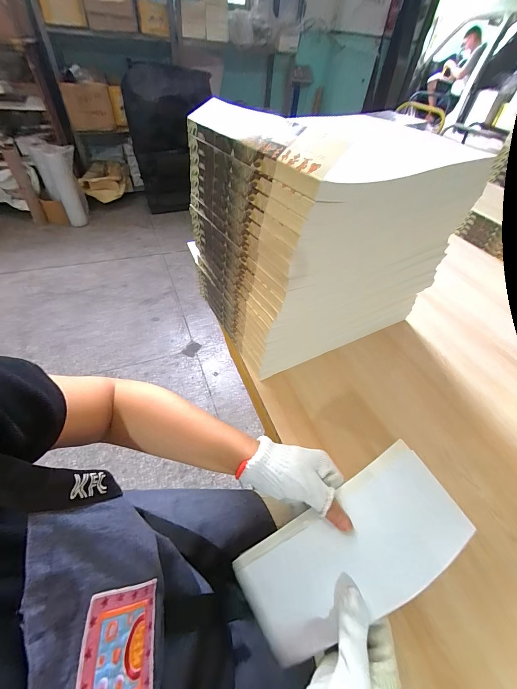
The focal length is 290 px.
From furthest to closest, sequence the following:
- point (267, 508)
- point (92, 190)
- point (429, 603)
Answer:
point (92, 190)
point (267, 508)
point (429, 603)

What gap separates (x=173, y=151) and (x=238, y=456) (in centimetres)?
247.8

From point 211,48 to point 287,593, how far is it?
2702mm

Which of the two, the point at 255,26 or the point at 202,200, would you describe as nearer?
the point at 202,200

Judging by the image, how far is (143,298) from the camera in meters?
1.766

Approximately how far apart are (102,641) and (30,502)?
0.391 ft

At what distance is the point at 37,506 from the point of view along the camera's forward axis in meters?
0.205

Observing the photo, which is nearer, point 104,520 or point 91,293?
point 104,520

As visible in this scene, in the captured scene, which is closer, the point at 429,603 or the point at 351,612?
the point at 351,612

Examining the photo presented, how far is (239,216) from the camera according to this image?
1.224 ft

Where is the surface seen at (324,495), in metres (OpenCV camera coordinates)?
(0.070, 0.159, 0.307)

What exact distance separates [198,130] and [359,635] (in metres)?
0.581

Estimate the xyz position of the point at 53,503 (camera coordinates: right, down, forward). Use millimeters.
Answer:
(-151, 118, 215)

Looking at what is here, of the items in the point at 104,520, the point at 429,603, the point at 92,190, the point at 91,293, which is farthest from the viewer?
the point at 92,190

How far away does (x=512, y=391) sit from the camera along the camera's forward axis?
53.8 centimetres

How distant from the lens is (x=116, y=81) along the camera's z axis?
1.882 metres

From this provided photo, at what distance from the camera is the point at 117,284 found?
1804 mm

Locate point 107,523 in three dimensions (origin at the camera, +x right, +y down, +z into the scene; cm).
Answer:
(-12.9, 15.4, 24.9)

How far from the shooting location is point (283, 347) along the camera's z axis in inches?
18.30

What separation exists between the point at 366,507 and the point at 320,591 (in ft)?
0.317

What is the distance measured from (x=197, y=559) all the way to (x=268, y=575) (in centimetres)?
16.8

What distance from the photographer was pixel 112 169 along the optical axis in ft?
7.182

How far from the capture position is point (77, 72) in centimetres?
178.6
